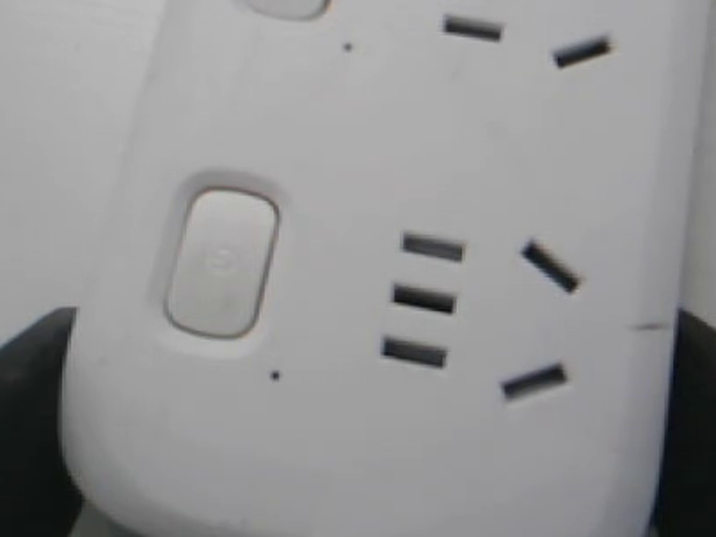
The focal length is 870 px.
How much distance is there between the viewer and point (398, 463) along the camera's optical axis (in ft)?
0.322

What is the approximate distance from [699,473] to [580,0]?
59 millimetres

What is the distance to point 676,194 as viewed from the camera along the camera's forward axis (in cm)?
10.6

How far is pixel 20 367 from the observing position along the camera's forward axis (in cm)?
9.8

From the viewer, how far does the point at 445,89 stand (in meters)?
0.106

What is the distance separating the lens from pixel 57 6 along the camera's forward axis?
0.142 m

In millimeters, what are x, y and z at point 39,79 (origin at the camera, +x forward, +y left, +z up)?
(140, 51, 31)

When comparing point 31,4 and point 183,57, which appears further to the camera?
point 31,4

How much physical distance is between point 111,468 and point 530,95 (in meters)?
0.065

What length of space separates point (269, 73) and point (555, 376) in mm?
50

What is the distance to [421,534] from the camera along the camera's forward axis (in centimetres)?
9.7

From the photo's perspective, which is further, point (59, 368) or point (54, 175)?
point (54, 175)

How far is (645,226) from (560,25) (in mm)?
27

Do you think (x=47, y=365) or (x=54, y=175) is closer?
(x=47, y=365)

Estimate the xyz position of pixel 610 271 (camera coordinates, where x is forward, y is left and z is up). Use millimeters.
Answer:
(102, -29, 0)

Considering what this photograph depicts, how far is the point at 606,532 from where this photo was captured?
0.098 meters

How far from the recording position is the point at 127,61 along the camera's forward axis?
0.140 meters

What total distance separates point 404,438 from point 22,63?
89 millimetres

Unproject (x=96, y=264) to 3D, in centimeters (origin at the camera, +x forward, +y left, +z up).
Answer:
(10.5, 3.1, 0.1)

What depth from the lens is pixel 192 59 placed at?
0.108 m

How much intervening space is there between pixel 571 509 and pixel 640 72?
5.3 centimetres
